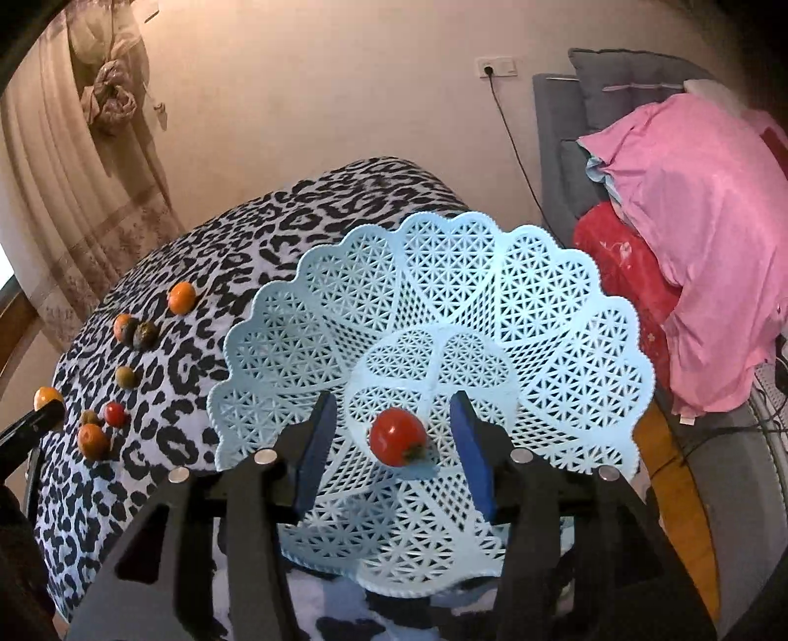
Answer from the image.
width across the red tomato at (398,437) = 27 mm
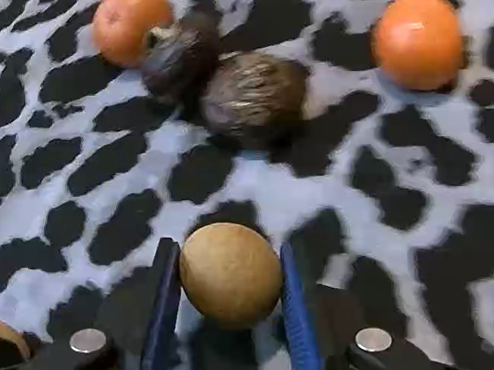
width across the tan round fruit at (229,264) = 29 mm
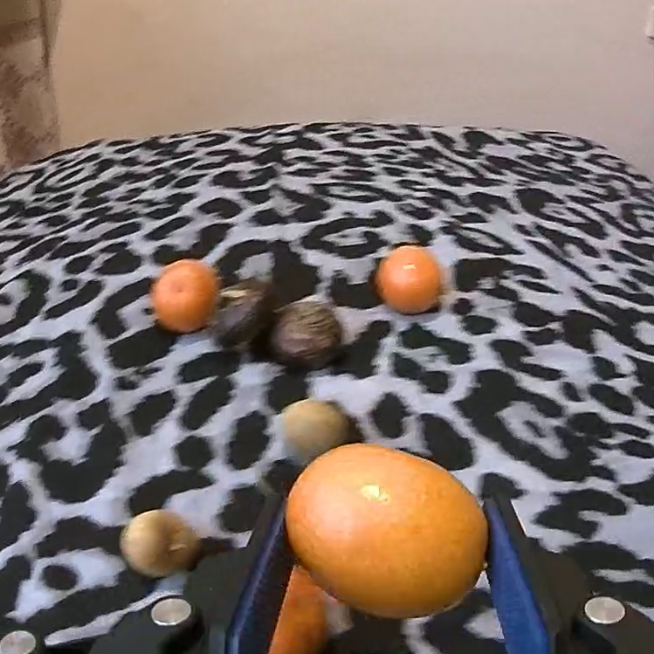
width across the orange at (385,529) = 42 mm
